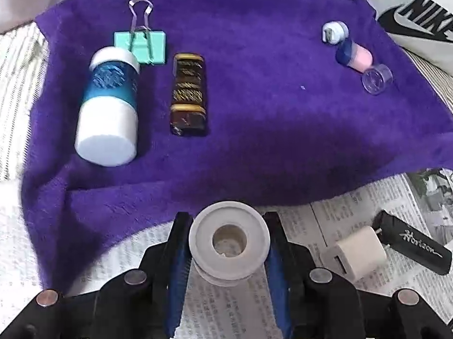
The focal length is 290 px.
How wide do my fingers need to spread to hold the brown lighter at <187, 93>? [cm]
2.5

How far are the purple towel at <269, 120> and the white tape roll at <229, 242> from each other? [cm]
12.5

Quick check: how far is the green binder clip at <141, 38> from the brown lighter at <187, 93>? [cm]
6.7

